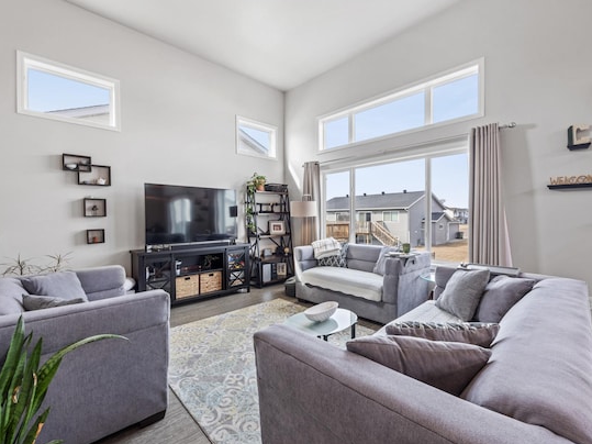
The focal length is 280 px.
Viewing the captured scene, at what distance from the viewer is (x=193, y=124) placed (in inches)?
175

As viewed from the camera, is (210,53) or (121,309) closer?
(121,309)

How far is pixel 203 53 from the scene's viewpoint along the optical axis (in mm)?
4380

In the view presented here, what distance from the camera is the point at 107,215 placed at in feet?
11.7

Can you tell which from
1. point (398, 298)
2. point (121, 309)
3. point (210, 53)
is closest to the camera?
point (121, 309)

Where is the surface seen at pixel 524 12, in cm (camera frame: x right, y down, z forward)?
(239, -220, 316)

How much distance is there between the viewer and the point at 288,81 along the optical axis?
541 centimetres

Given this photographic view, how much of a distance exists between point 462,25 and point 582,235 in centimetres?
269

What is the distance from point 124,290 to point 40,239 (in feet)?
4.33

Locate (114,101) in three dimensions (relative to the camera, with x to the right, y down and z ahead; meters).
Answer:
(-2.46, -1.62, 3.66)

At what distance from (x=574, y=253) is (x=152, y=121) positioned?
5221 millimetres

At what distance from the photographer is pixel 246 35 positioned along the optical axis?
13.0 ft

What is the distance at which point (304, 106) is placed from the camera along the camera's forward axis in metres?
5.46

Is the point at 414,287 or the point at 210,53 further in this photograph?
the point at 210,53

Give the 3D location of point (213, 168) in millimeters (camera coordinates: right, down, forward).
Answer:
(-1415, -902, 4699)

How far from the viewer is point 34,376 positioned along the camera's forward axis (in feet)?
2.99

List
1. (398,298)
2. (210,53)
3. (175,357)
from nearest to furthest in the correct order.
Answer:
1. (175,357)
2. (398,298)
3. (210,53)

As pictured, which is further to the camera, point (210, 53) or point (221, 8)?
point (210, 53)

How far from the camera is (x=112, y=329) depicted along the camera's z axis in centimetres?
143

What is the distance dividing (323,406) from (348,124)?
4.66 metres

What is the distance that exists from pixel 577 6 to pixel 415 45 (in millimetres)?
1553

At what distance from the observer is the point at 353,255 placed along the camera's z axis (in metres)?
4.28

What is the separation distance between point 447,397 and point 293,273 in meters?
4.76
